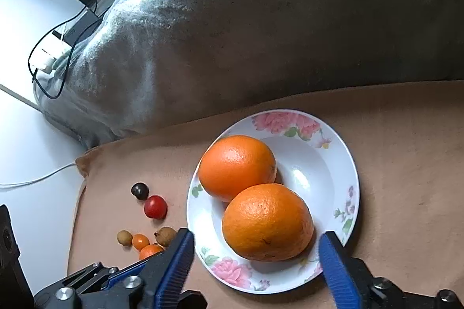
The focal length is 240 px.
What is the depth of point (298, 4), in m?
0.148
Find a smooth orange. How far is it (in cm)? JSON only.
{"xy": [267, 223], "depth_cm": 16.7}
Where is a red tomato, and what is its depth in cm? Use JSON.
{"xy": [154, 209], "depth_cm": 30.7}
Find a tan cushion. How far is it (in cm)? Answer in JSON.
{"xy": [461, 164], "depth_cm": 16.2}
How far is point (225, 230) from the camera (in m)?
0.186
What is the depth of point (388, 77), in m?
0.202
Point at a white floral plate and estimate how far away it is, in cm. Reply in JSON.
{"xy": [315, 164], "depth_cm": 22.6}
